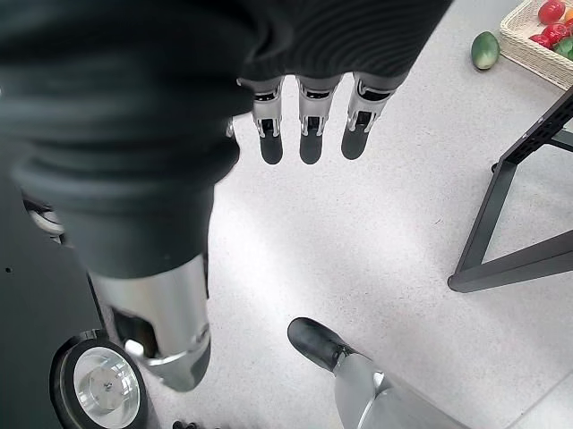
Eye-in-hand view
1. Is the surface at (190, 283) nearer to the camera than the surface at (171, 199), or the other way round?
I'd say the surface at (171, 199).
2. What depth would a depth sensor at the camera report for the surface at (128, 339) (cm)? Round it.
I'd say 10 cm.
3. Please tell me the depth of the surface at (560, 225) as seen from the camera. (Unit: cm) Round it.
58 cm or so.
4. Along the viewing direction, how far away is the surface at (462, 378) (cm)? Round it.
Close to 52 cm.
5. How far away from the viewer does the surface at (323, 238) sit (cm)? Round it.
Close to 66 cm.
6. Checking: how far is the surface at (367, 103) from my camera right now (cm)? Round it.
Approximately 15 cm.
